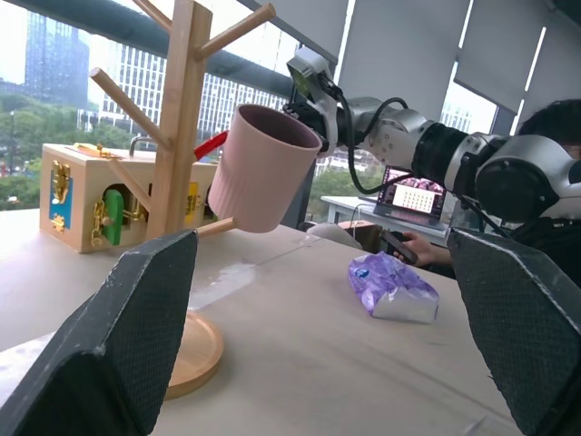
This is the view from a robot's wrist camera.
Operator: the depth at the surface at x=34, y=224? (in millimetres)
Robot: ~518 mm
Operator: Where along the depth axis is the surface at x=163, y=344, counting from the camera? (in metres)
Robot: ~0.075 m
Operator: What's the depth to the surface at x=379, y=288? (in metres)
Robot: ~0.465 m
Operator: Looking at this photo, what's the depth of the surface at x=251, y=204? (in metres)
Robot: ~0.308 m
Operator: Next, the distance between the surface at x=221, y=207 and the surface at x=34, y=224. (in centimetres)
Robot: ~36.9 cm
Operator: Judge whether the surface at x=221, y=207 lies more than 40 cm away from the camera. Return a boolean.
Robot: false
